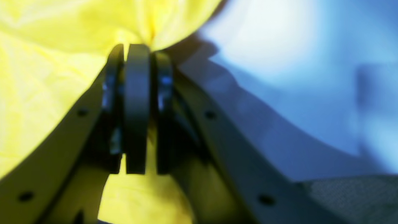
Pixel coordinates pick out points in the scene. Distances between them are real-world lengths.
The distance from the point at (306, 220) to the point at (324, 102) is 6 centimetres.
The distance from the point at (312, 13) to the point at (225, 84) is 4 centimetres.
The distance from the point at (221, 67) to the point at (272, 141) is 3 centimetres.
The point at (225, 84) has a depth from the camera of 12 centimetres.
